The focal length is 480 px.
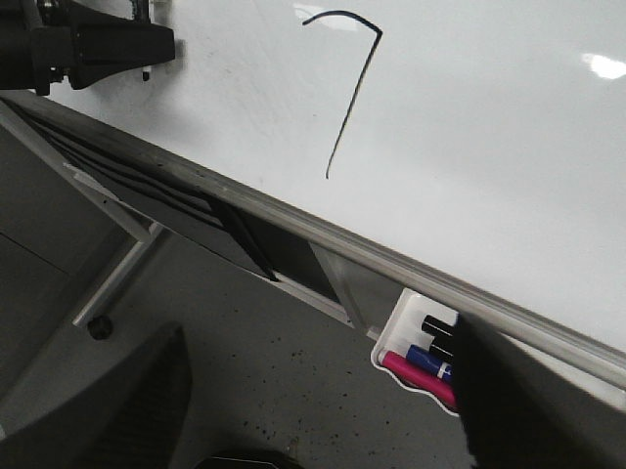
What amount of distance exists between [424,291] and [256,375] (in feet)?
3.216

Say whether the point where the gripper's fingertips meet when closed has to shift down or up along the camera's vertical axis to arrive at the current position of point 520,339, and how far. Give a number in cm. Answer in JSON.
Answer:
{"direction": "down", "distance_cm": 3.5}

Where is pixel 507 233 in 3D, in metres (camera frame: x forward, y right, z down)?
(0.264, 0.104, 0.005)

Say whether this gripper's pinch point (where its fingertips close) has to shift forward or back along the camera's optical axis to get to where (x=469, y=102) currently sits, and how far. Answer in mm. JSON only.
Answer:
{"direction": "forward", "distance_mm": 137}

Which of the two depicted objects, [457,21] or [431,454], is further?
[431,454]

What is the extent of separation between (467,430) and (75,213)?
1.285 metres

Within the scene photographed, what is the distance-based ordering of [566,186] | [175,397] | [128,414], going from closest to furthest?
[128,414] → [175,397] → [566,186]

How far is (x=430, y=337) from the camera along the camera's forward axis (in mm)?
444

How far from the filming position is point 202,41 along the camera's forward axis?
34.6cm

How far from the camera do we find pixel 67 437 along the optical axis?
2.73 inches

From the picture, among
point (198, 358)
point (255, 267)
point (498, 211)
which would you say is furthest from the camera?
point (198, 358)

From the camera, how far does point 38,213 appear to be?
113.8cm

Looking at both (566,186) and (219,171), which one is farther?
(219,171)

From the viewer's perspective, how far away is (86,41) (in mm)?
300

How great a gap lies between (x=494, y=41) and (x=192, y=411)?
46.24 inches

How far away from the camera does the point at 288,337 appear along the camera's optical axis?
1.222m

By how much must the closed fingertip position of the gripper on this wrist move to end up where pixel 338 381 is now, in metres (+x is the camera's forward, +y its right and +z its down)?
(1.019, 0.051, 0.340)

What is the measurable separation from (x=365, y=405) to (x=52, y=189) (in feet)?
2.891

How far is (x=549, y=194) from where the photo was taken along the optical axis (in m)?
0.246

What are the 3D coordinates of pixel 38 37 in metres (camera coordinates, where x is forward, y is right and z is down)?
(0.268, -0.155, -0.104)

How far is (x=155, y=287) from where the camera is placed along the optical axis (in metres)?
1.392

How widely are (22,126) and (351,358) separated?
2.799ft

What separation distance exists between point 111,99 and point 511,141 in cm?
33.9

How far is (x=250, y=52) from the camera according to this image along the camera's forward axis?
32.5cm

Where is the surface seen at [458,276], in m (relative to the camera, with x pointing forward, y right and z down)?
(0.290, 0.085, 0.031)

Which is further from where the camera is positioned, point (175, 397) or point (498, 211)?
point (498, 211)

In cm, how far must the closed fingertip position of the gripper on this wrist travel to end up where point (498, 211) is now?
18.0
